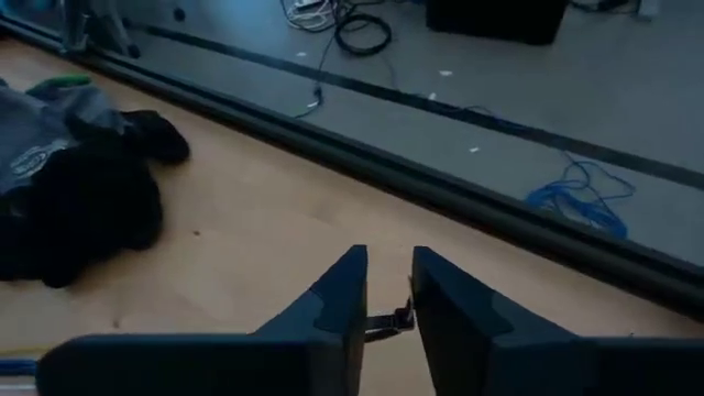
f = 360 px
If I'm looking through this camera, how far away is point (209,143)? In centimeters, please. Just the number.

31.7

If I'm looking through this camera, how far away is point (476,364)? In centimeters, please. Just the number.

6.4

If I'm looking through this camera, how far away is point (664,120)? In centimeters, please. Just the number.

118.4

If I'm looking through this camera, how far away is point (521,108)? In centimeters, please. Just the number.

128.8

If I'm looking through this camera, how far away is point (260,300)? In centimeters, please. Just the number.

22.6

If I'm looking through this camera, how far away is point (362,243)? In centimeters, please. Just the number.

24.6

